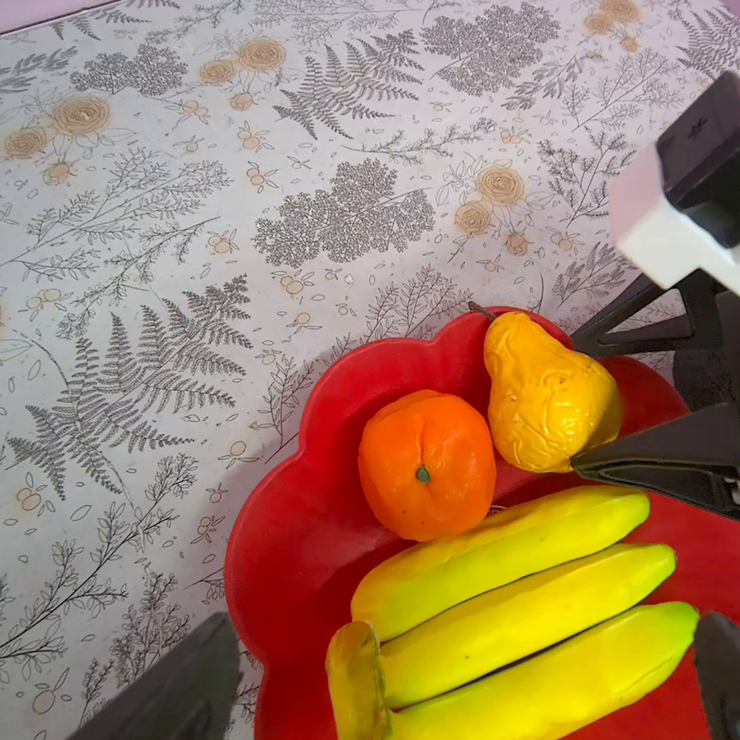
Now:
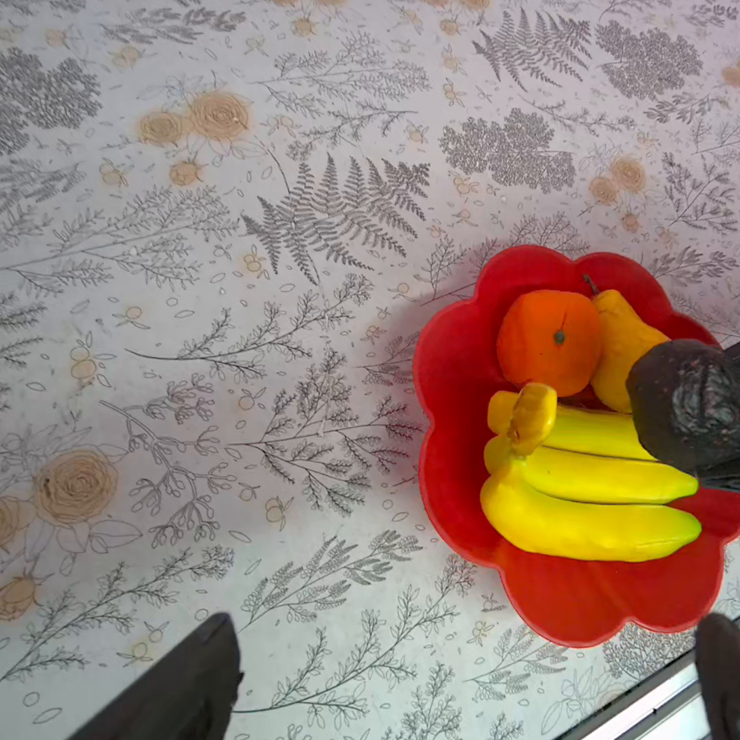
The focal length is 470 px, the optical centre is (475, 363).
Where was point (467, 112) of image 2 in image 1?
[282, 191]
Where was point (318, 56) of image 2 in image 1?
[82, 199]
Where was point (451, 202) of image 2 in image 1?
[282, 310]
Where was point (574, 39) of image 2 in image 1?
[397, 56]
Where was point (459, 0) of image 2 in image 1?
[248, 66]
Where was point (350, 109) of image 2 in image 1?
[133, 247]
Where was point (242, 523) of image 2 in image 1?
out of view
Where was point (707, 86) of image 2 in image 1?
[571, 45]
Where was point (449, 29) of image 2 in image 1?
[242, 104]
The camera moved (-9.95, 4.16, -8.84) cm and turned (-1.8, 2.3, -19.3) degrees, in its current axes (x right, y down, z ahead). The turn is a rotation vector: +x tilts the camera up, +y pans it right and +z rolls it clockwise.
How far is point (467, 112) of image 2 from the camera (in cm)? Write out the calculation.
Same point in image 1: (282, 191)
Lens distortion: small, but non-square pixels can throw off triangulation
Depth ≈ 42.6 cm
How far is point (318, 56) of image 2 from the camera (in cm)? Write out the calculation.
Same point in image 1: (82, 199)
Lens distortion: small, but non-square pixels can throw off triangulation
Depth ≈ 40.0 cm
